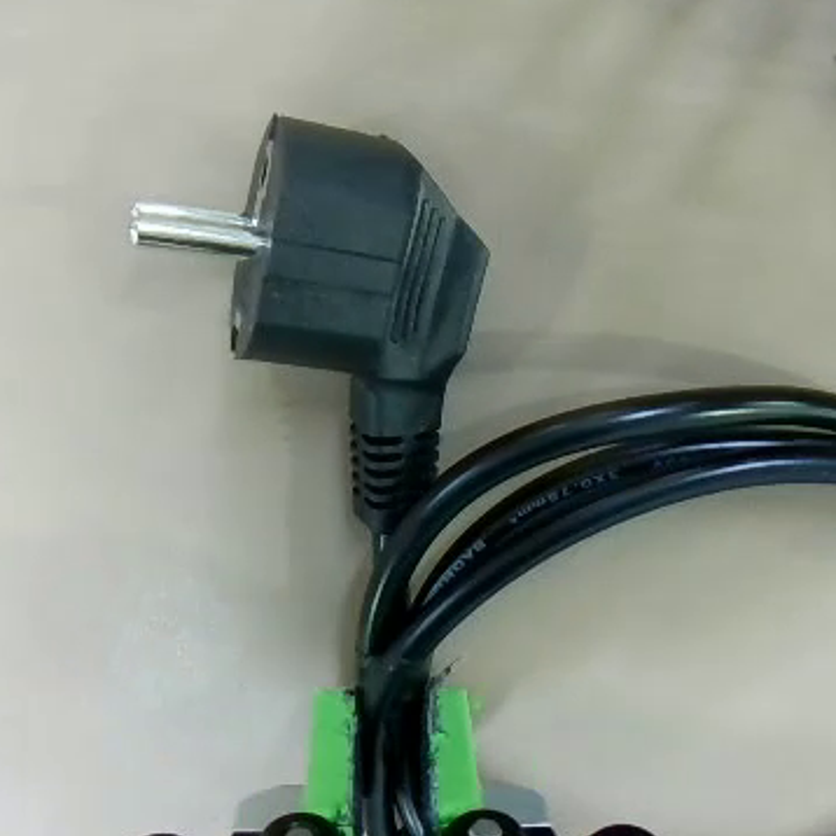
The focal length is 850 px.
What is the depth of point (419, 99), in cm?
13.5
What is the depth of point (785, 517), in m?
0.16
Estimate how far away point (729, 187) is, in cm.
13.9
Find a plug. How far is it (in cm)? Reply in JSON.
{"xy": [363, 267], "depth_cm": 11.5}
